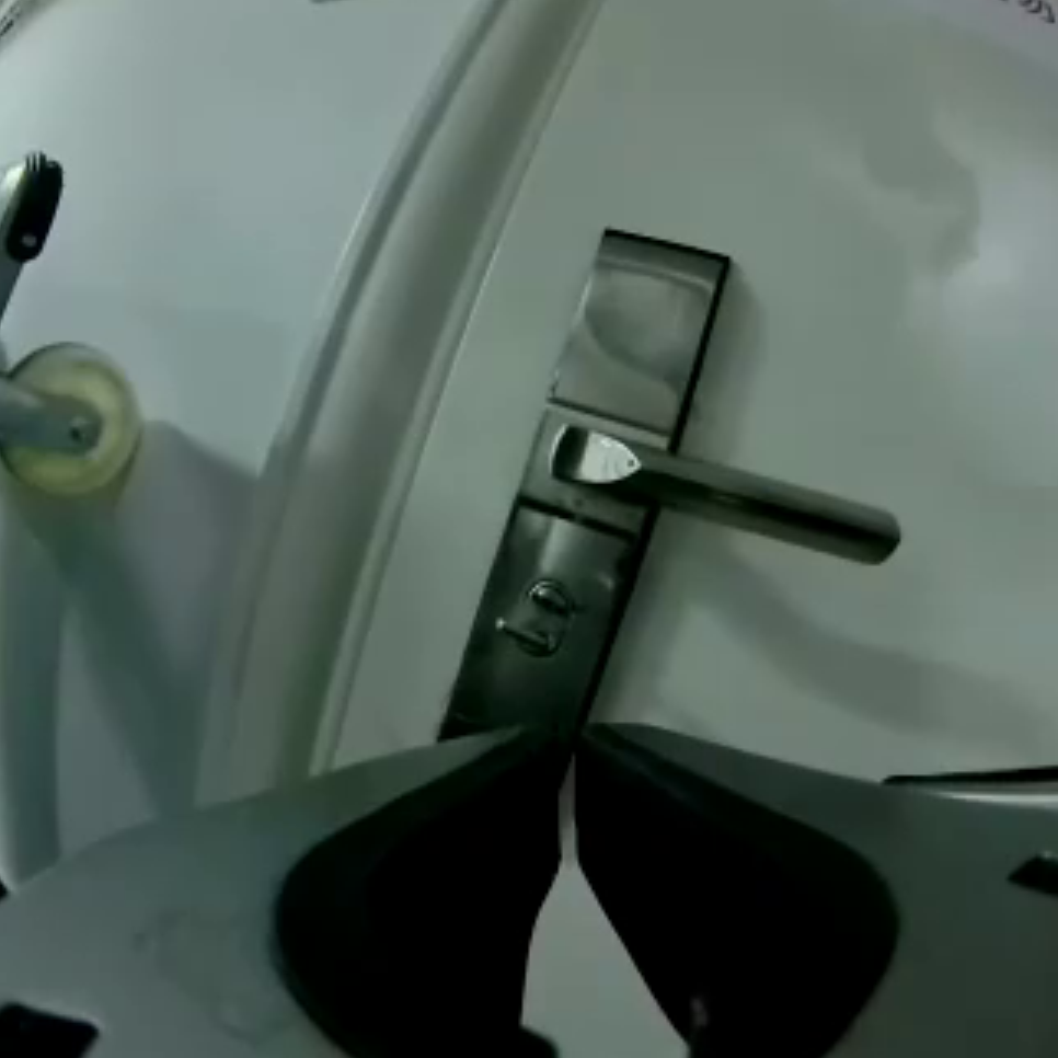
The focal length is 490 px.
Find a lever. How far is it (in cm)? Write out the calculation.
Position in the image: (593, 461)
Edges: (552, 449), (895, 541)
Size in pixels = √((895 − 552)² + (541 − 449)²) = 355 px
Actual size ≈ 12.8 cm
Depth = focal length × actual size / size in pixels = 490 × 12.8 / 355 = 17.7 cm
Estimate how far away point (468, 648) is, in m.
0.241
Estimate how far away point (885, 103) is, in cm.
22.7
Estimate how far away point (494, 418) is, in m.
0.255
